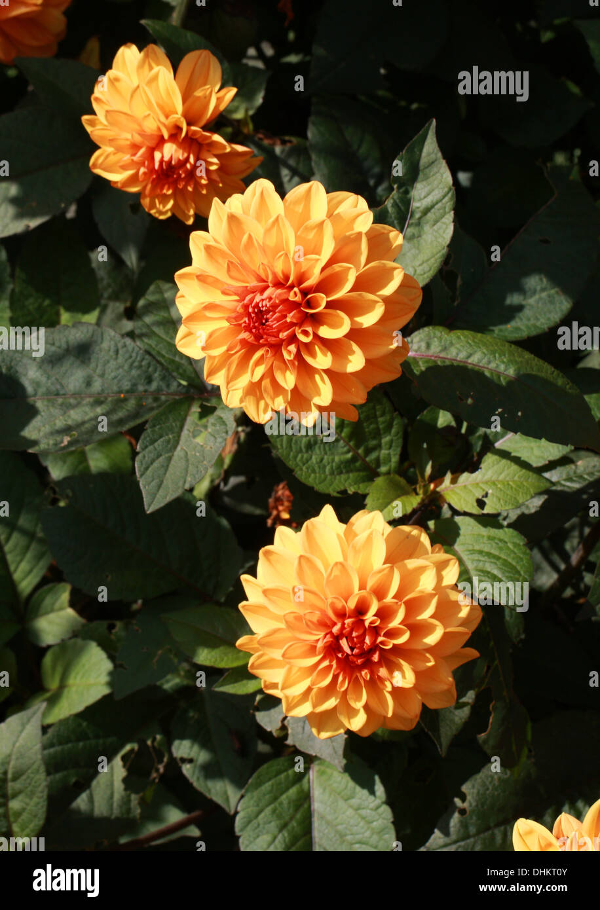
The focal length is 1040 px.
Input: Which is farther from the spot the photo was taken from, the plant stem at (162, 832) or the point at (405, 217)?
Output: The plant stem at (162, 832).
Input: Tell me the distance from the camera to the green leaf with hole at (420, 205). In centimetres, please.
Output: 42.1 centimetres.
Input: Give me the difference in range between the green leaf at (137, 541) and the dahlia center disc florets at (266, 313), the first being farther. In centimetres, please.
Output: 13.2 centimetres.
Input: does the bright orange dahlia bloom at (295, 301) sit further than 80 centimetres away from the lens
Output: No.
Input: Along the optical axis, what's the offset from the point at (150, 457) to the point at (133, 516), in centimetres?
Output: 8.3 centimetres.
